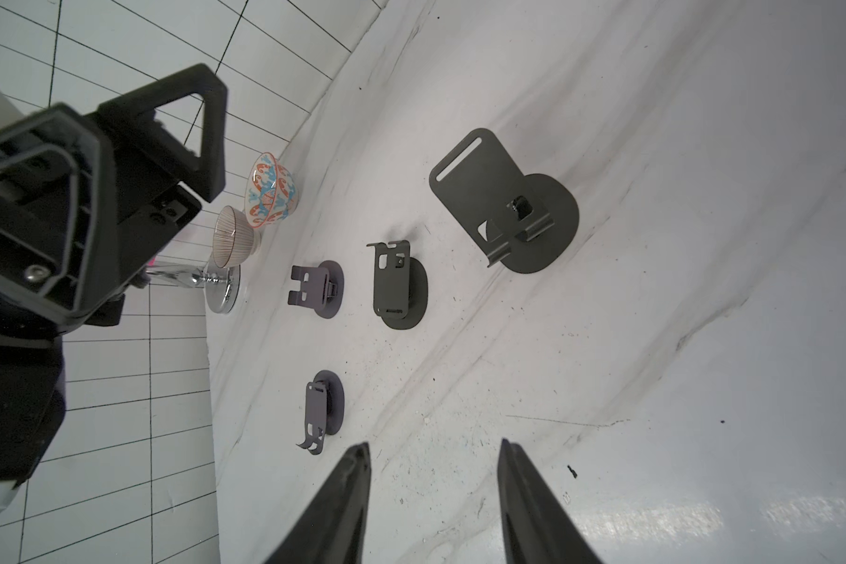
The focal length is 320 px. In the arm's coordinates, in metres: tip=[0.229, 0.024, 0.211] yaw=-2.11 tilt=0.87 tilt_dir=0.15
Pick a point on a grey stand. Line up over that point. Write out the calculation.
Grey stand: pixel (516, 212)
Where the gripper would land: (587, 386)
Gap right in the picture ≈ -0.026 m
Gap up in the picture ≈ 0.121 m
Picture right, in the arm's axes = (cos(yaw), sin(yaw)) = (cos(-2.11), sin(-2.11)) = (-0.513, -0.858)
Picture up, in the arm's axes = (-sin(yaw), cos(yaw)) = (0.858, -0.513)
Move = gap right · picture right + gap up · picture up = -0.026 · (-0.513, -0.858) + 0.121 · (0.858, -0.513) = (0.117, -0.040) m
Target = tip + move = (0.229, 0.024) + (0.117, -0.040) = (0.346, -0.016) m
Distance to move = √(0.117² + (-0.040)²) = 0.124 m
Lined up already (within 0.02 m)? 0.124 ≥ 0.02, so no
